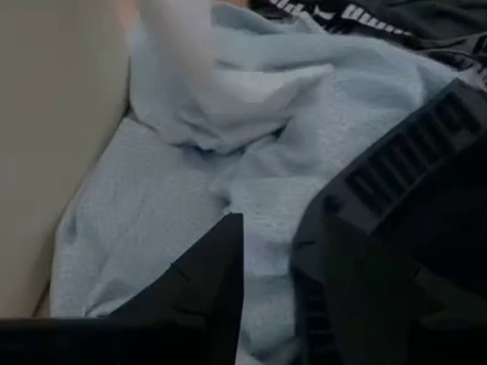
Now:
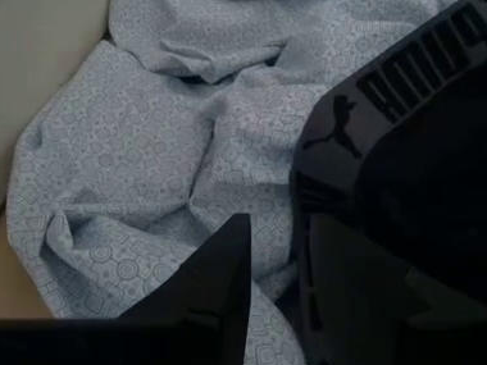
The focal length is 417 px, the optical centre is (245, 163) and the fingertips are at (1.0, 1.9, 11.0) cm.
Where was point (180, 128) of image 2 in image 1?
[195, 204]
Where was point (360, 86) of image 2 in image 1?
[349, 182]
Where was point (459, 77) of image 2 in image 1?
[444, 163]
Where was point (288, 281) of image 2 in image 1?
[294, 353]
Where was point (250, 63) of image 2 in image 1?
[257, 136]
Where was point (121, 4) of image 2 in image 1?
[139, 79]
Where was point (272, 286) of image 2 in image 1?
[276, 359]
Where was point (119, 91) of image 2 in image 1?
[141, 170]
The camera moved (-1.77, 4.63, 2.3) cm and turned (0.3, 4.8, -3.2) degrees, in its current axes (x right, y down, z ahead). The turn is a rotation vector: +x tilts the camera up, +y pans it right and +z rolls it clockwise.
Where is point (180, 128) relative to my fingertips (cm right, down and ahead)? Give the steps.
Match in image 1: (195, 204)
Lens distortion: small
With the camera's turn undone = (195, 204) rotated by (-0.3, -4.8, 3.2) degrees = (157, 203)
Disparity in y = 203 - 128 = 75 px
Pixels from centre = 203 - 163 = 40 px
Depth = (focal length * move down - pixels from centre * move ahead) / disparity = (417 * 4.63 - 40 * 2.3) / 75 = (1930.71 - 92) / 75 = 1838.71 / 75 = 24.5 cm
Right of the camera = (x - centre x) * depth / focal length = (180 - 245) * 24.5 / 417 = -3.8 cm
Down from the camera = (y - centre y) * depth / focal length = (128 - 163) * 24.5 / 417 = -2.1 cm
From the fingertips = (right, down, depth) - fingertips = (-3.8, -2.1, 24.5) - (1.0, 1.9, 11.0) = (-4.8, -4.0, 13.5) cm
Between the fingers? no
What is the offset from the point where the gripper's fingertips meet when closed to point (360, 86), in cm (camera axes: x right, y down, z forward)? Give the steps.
Match in image 1: (349, 182)
Lens distortion: small
With the camera's turn undone = (349, 182) rotated by (-0.3, -4.8, 3.2) degrees = (311, 189)
Disparity in y = 189 - 86 = 103 px
Pixels from centre = 189 - 163 = 26 px
Depth = (focal length * move down - pixels from centre * move ahead) / disparity = (417 * 4.63 - 26 * 2.3) / 103 = (1930.71 - 59.8) / 103 = 1870.91 / 103 = 18.2 cm
Right of the camera = (x - centre x) * depth / focal length = (360 - 245) * 18.2 / 417 = 5.0 cm
Down from the camera = (y - centre y) * depth / focal length = (86 - 163) * 18.2 / 417 = -3.4 cm
From the fingertips = (right, down, depth) - fingertips = (5.0, -3.4, 18.2) - (1.0, 1.9, 11.0) = (4.0, -5.3, 7.2) cm
Between the fingers? no
